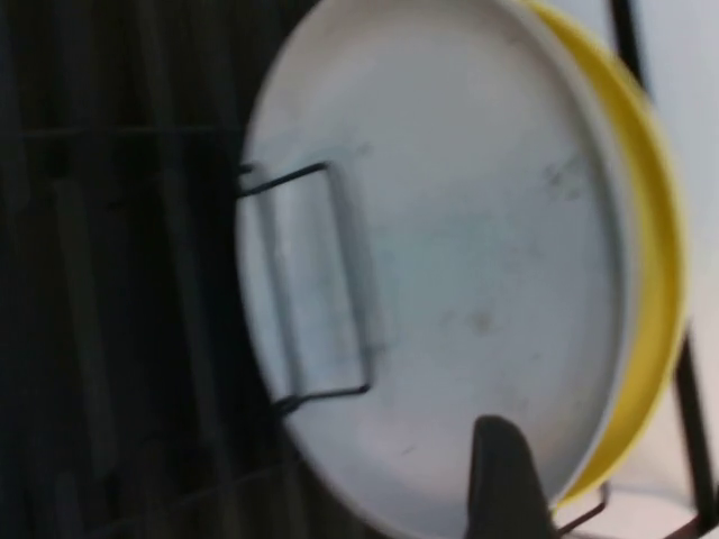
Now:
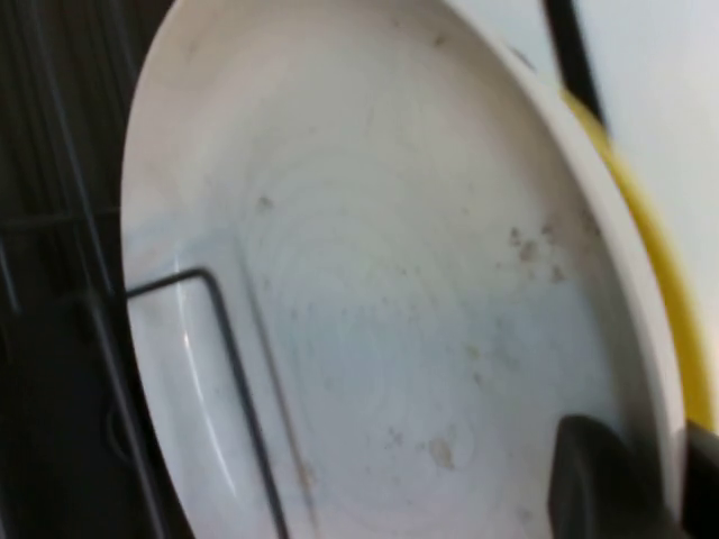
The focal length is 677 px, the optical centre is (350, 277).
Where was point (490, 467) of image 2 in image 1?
[517, 333]
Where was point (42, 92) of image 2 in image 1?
[183, 36]
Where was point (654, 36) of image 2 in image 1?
[692, 24]
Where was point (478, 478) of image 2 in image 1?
[507, 343]
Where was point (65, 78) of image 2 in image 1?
[201, 26]
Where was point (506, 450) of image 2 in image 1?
[530, 319]
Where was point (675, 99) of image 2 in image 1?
[704, 78]
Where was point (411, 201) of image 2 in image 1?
[478, 130]
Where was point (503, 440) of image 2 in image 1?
[529, 311]
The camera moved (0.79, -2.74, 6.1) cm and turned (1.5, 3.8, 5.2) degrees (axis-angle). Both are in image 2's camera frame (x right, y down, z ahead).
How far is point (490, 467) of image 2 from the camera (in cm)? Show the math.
Same point in image 1: (517, 333)
Lens distortion: small
Without the rotation = (517, 333) rotated by (-1.5, -3.8, -5.2) degrees = (476, 337)
Disparity in y = 337 - 467 = -130 px
Pixels from centre = 337 - 277 = 60 px
Depth = (focal length * move down - pixels from centre * move ahead) / disparity = (677 * (-2.74) - 60 * 6.1) / (-130) = (-1854.98 - 366) / (-130) = -2220.98 / (-130) = 17.1 cm
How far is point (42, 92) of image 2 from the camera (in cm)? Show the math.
Same point in image 1: (183, 36)
Lens distortion: small
Without the rotation = (183, 36) rotated by (-1.5, -3.8, -5.2) degrees = (115, 70)
Disparity in x = 115 - 42 = 73 px
Pixels from centre = 115 - 350 = -235 px
Depth = (focal length * move right - pixels from centre * move ahead) / disparity = (677 * 0.79 - (-235) * 6.1) / 73 = (534.83 - (-1433.5)) / 73 = 1968.33 / 73 = 27.0 cm
